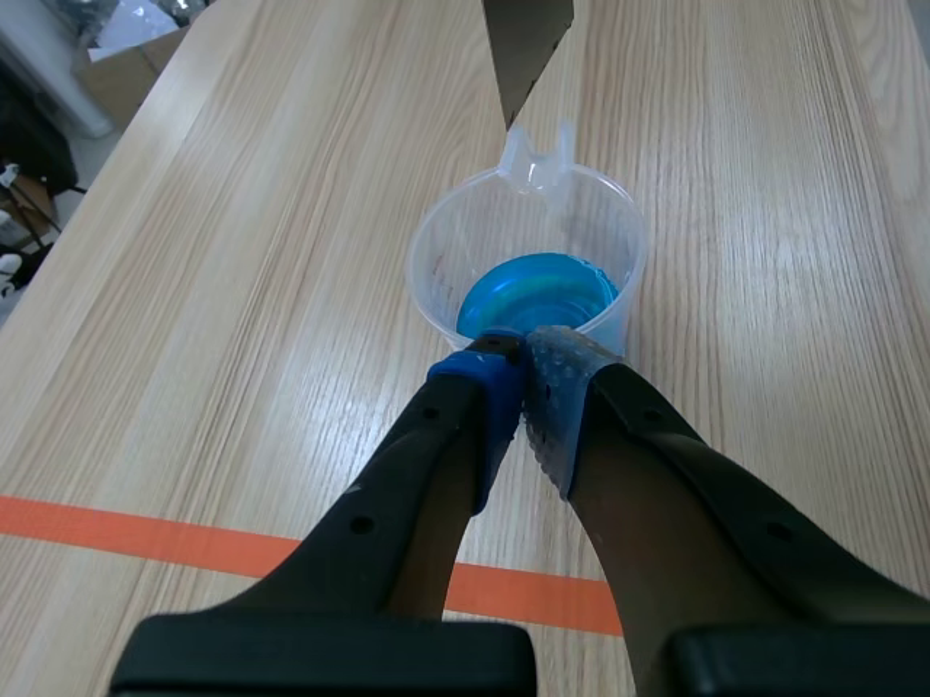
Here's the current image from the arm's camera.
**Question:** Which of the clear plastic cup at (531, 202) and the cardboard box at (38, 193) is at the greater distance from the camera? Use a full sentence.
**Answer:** Of the clear plastic cup at (531, 202) and the cardboard box at (38, 193), the more remote from the camera is the cardboard box.

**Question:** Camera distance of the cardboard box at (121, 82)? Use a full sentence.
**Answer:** The camera is separated from the cardboard box at (121, 82) by 195.2 cm.

